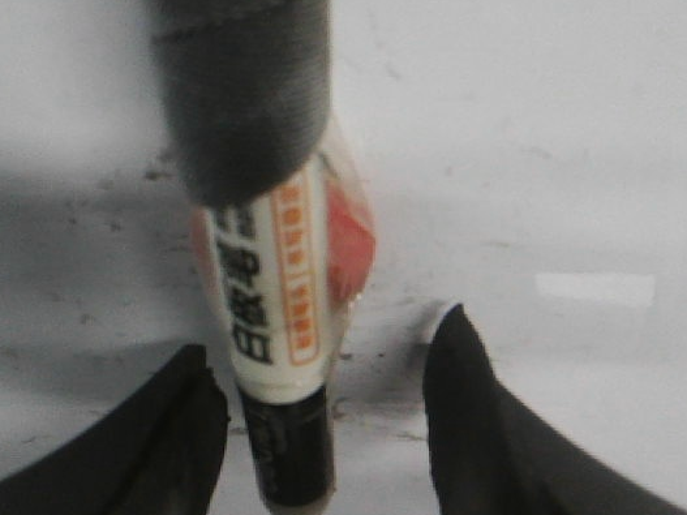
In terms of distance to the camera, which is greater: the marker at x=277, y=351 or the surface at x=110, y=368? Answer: The surface at x=110, y=368 lies farther out.
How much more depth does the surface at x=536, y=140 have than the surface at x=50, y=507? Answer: Estimated 3.0 centimeters.
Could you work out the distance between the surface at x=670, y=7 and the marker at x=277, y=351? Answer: About 7.1 centimeters.
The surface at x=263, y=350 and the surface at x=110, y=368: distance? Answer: Around 5.7 centimeters.
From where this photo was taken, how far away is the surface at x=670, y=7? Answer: Around 8.7 centimeters.
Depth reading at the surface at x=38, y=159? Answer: The surface at x=38, y=159 sits about 10.3 centimeters away.
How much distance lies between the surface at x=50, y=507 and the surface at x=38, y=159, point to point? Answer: Close to 5.7 centimeters.
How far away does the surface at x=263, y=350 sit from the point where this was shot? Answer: Somewhere near 9.1 centimeters.
